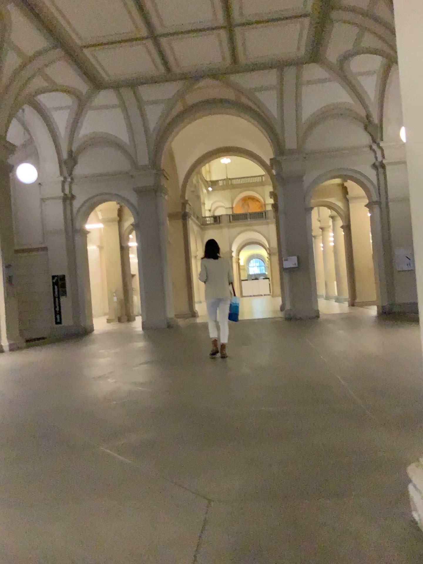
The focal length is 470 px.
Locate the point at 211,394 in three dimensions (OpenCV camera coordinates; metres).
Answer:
(-0.01, 1.06, 4.34)

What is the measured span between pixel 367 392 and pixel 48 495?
8.86 feet

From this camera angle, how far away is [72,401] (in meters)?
4.44

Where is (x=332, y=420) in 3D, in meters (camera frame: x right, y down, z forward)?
(0.84, 0.98, 3.26)

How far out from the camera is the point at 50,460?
2.88m

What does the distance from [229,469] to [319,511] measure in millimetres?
650

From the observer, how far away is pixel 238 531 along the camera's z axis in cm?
189

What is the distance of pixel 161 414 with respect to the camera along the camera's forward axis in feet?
12.4

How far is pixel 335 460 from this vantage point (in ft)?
8.30

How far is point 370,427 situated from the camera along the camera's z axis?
3.05 m

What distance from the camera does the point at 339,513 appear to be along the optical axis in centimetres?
196

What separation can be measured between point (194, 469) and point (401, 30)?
90.2 inches

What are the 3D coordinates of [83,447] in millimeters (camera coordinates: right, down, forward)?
(-848, 1101, 3084)

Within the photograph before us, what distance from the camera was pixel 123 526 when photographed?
200cm

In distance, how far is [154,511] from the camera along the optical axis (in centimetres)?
212
